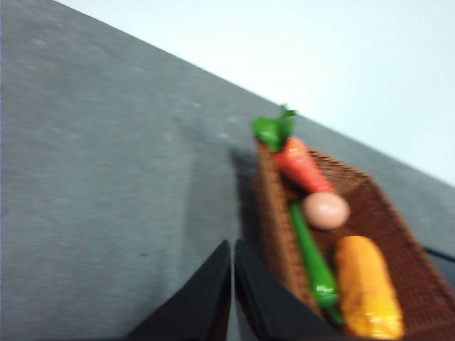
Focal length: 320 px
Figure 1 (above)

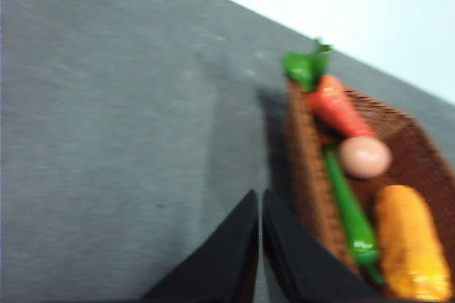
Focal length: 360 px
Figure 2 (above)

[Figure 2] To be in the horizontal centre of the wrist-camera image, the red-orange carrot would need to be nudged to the left.
